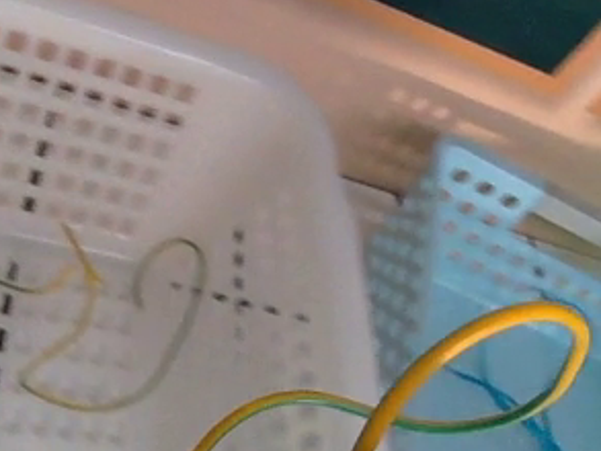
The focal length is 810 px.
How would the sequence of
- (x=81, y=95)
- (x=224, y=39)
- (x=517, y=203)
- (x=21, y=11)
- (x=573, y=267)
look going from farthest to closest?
1. (x=573, y=267)
2. (x=517, y=203)
3. (x=224, y=39)
4. (x=81, y=95)
5. (x=21, y=11)

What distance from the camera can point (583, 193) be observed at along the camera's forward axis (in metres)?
0.48

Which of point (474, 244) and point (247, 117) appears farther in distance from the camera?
point (474, 244)

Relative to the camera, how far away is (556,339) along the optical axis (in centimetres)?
46.0

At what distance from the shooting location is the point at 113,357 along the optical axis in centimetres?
32.5

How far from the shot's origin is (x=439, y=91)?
410mm

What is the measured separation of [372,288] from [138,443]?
129 mm

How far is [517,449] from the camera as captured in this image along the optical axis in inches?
15.77

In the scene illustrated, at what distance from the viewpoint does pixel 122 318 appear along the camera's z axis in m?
0.33

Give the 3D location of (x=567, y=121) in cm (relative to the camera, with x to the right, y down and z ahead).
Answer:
(14.3, -5.5, 43.2)

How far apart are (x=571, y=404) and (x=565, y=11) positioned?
0.682 ft

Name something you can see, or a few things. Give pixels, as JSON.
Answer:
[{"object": "yellow-green wire", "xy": [478, 337]}]

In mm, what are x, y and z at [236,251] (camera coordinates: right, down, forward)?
(-24, 10, 316)

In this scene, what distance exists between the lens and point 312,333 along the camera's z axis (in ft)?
0.87

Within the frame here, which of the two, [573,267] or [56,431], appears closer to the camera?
[56,431]

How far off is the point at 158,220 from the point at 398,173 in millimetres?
169

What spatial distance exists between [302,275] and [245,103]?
73mm

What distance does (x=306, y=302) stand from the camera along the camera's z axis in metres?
0.27
